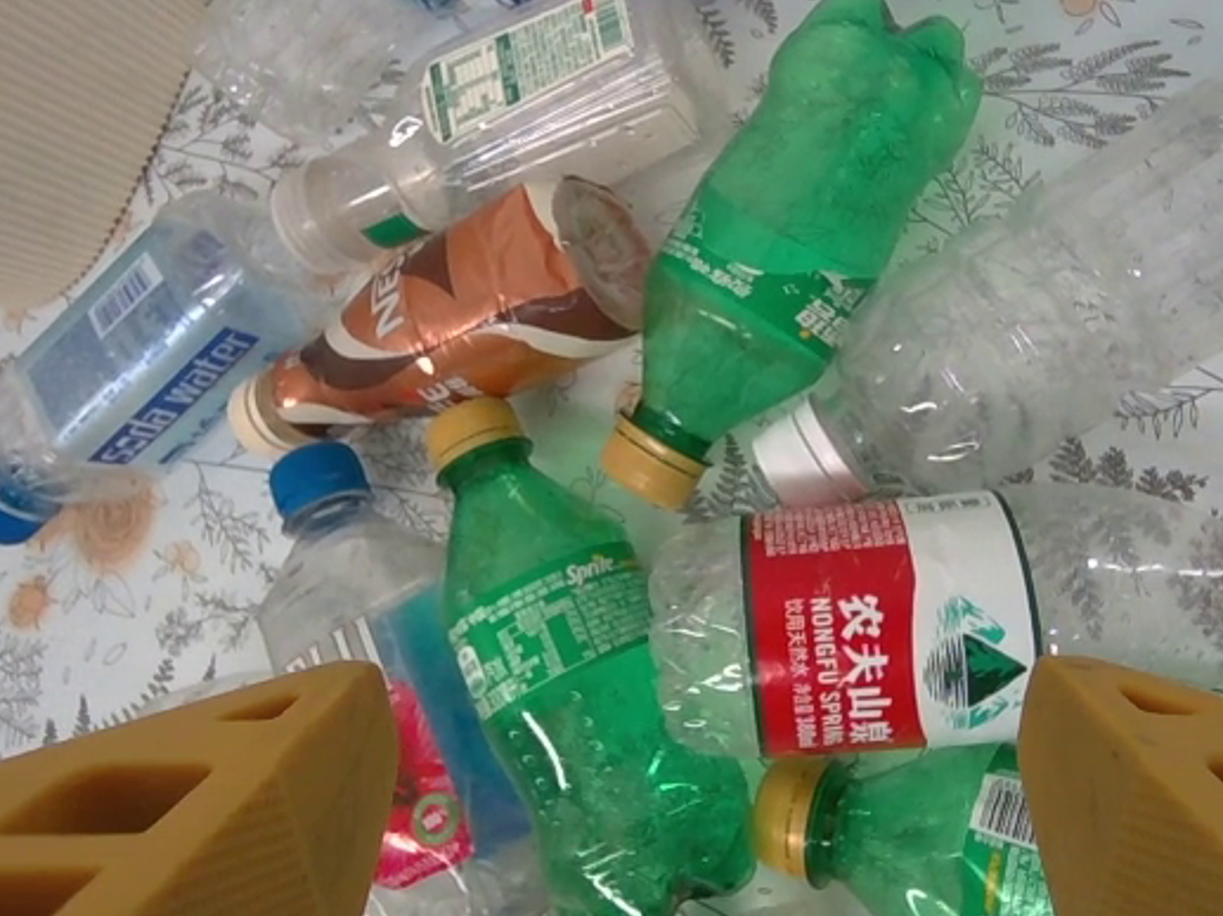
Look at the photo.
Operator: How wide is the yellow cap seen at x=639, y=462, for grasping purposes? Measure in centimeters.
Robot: 1.7 cm
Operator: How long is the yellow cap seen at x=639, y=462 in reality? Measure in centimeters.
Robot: 2.8 cm
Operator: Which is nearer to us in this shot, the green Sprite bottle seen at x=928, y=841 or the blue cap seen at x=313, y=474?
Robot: the green Sprite bottle
